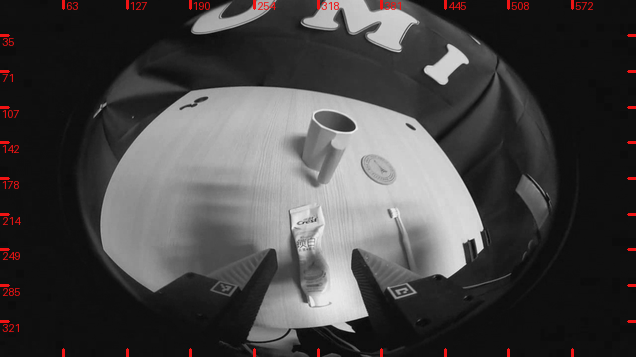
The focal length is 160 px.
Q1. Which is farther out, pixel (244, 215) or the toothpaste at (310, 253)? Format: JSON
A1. {"value": "pixel (244, 215)"}

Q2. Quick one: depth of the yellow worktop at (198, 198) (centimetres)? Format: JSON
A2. {"value_cm": 21.0}

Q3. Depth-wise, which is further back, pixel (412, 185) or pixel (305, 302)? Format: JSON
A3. {"value": "pixel (412, 185)"}

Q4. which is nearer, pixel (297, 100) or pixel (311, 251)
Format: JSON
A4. {"value": "pixel (311, 251)"}

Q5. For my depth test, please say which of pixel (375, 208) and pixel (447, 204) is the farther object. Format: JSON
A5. {"value": "pixel (447, 204)"}

